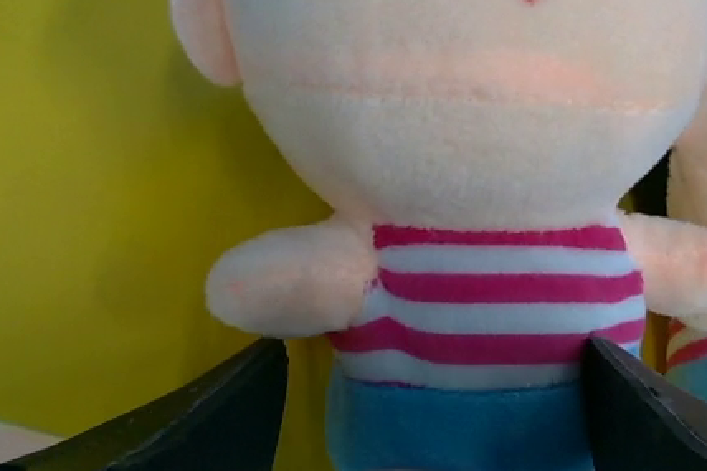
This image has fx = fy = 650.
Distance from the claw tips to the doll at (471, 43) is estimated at 3 inches.
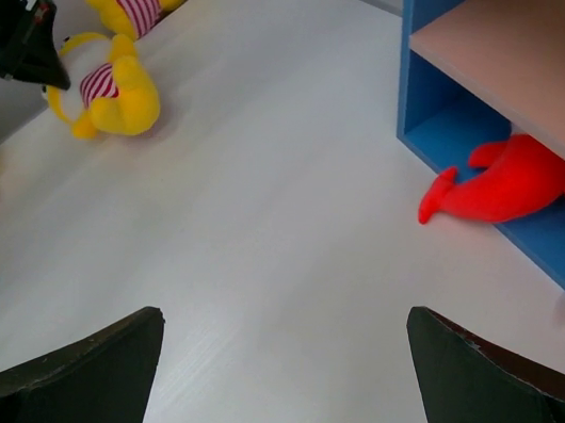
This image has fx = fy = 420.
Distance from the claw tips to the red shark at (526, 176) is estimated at 12 inches.
